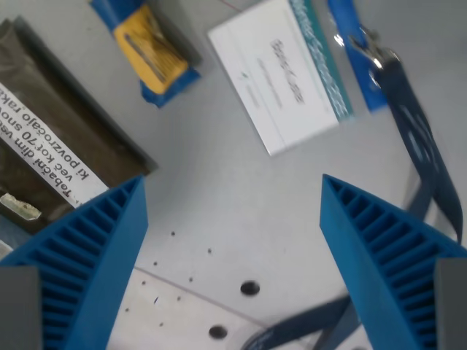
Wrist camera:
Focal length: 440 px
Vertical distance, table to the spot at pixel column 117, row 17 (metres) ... 0.033
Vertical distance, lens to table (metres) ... 0.326
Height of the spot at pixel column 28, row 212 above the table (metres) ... 0.019
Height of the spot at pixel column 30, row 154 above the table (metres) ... 0.000
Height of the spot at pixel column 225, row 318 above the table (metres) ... 0.000
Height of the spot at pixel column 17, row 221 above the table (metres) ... 0.022
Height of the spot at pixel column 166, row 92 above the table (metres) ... 0.028
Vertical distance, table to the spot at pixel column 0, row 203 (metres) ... 0.022
